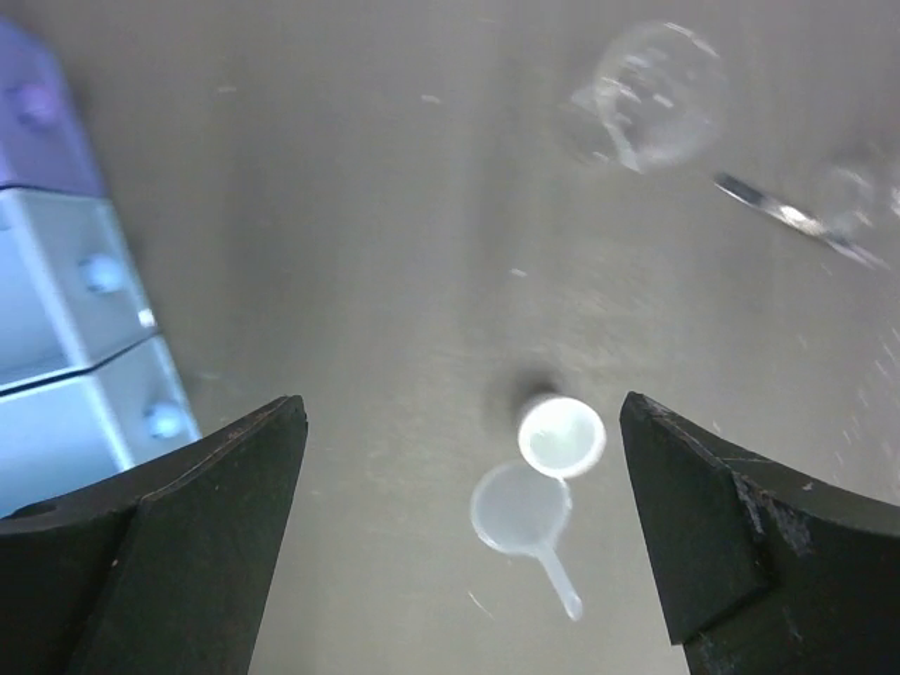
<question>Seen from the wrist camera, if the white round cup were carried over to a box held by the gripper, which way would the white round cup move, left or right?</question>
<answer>left</answer>
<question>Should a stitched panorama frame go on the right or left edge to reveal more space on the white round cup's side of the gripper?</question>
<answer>right</answer>
